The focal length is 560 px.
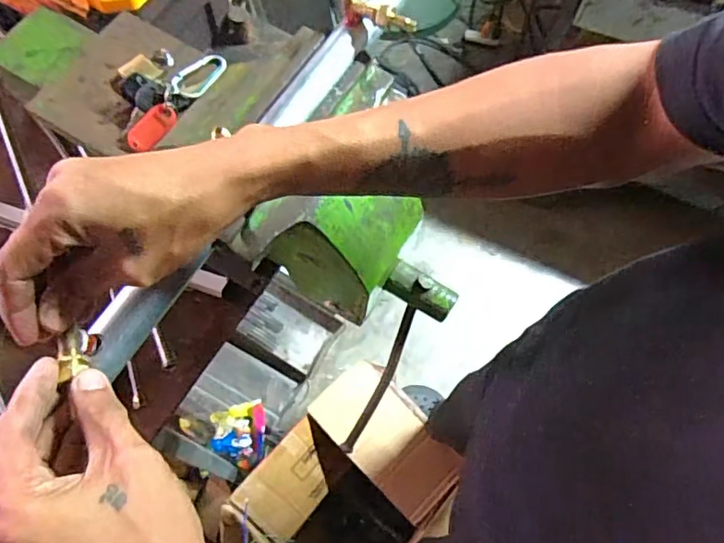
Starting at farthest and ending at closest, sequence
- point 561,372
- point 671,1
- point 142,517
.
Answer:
point 671,1
point 561,372
point 142,517

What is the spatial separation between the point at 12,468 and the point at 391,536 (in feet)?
3.087

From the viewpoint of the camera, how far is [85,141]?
48.7cm

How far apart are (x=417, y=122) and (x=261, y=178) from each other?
0.089 m

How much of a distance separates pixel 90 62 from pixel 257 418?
30.15 inches

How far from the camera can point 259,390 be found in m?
1.173

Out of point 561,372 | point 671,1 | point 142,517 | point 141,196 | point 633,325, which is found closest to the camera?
point 142,517

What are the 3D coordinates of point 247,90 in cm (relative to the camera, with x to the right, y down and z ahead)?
(-9.0, -14.2, 44.2)

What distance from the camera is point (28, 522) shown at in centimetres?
23.4

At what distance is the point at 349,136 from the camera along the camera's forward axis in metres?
0.297

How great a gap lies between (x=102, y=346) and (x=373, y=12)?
1.014 ft

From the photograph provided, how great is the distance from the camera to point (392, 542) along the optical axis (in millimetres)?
1064

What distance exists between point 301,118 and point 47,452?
0.906ft

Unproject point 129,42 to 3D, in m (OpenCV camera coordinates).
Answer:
(-0.214, -0.210, 0.520)

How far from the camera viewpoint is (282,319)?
130.9cm

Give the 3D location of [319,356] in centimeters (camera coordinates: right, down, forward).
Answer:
(-9.7, 19.7, 127.1)

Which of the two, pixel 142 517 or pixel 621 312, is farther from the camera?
pixel 621 312

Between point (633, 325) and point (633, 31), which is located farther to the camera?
point (633, 31)

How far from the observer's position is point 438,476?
39.08 inches

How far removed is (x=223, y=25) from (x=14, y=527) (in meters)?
0.637

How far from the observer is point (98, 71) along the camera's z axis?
50.9 centimetres

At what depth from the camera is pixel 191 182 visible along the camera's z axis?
28.3 cm

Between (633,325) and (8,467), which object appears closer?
(8,467)
